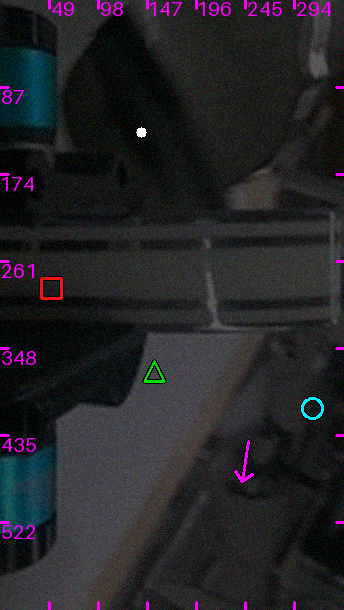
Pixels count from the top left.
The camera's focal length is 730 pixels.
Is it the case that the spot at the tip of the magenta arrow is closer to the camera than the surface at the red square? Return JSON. {"answer": false}
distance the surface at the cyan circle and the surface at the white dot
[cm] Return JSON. {"answer_cm": 380}
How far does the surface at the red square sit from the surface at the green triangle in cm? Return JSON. {"answer_cm": 45}
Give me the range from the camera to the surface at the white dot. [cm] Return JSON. {"answer_cm": 22}
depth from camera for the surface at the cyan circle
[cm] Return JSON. {"answer_cm": 392}
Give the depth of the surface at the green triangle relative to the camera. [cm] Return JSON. {"answer_cm": 54}
